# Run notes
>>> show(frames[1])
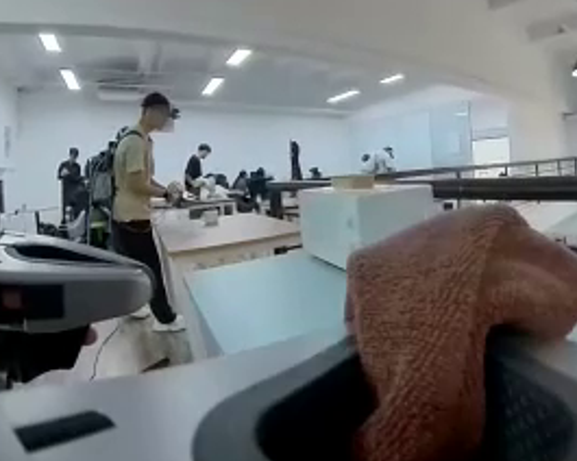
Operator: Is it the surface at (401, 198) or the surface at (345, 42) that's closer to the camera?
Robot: The surface at (401, 198), I think.
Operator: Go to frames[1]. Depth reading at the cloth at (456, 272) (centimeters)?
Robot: Roughly 7.8 centimeters from the viewpoint.
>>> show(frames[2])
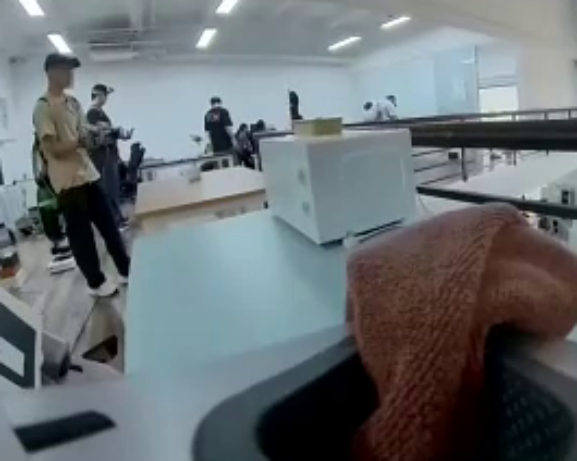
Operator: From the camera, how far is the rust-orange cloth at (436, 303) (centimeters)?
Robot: It's about 7.8 centimeters away.
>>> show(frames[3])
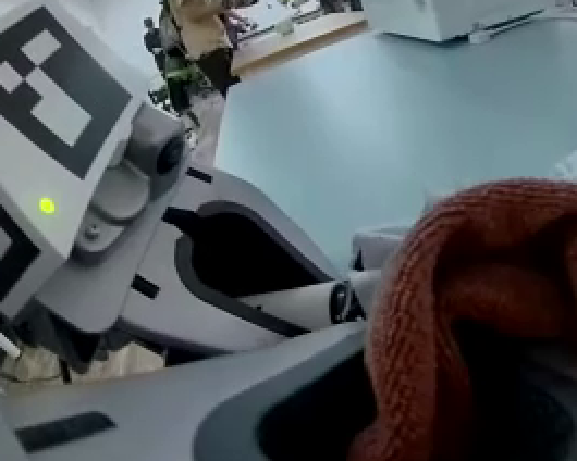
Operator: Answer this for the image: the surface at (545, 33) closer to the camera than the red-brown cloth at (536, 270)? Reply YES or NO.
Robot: NO
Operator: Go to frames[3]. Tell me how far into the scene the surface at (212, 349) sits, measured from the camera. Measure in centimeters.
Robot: 14.3 centimeters.
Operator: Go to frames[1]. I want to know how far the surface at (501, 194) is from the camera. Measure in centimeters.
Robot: Its depth is about 93.8 centimeters.
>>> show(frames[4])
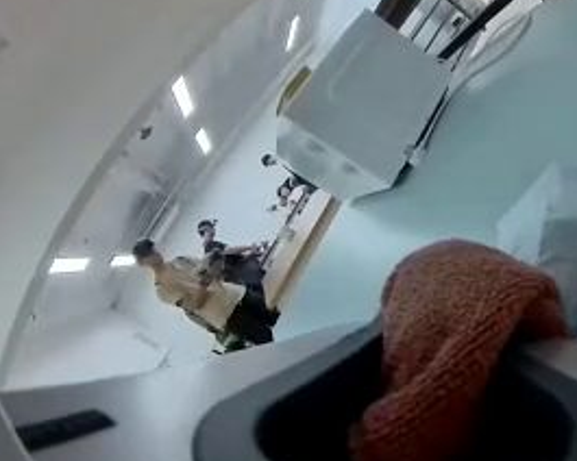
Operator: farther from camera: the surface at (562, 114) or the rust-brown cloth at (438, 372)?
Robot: The more distant is the surface at (562, 114).
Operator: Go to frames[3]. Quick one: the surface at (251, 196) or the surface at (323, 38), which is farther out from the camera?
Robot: My answer is the surface at (323, 38).
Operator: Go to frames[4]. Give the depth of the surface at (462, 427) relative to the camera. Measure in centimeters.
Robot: The depth is 7.5 centimeters.
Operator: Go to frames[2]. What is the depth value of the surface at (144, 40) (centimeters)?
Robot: It's roughly 569.9 centimeters from the lens.
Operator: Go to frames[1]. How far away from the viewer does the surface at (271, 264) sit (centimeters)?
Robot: The surface at (271, 264) sits about 129.9 centimeters away.
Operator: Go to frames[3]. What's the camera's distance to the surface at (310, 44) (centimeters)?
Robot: The surface at (310, 44) sits about 132.4 centimeters away.
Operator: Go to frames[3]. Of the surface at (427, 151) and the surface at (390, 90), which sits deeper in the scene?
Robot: The more distant is the surface at (390, 90).
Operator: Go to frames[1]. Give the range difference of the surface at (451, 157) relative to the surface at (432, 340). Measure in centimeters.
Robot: It's 534.1 centimeters deeper.
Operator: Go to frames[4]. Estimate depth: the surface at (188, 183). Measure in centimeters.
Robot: Maybe 661.0 centimeters.
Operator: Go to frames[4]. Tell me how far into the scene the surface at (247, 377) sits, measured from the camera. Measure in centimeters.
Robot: Estimated at 8.4 centimeters.
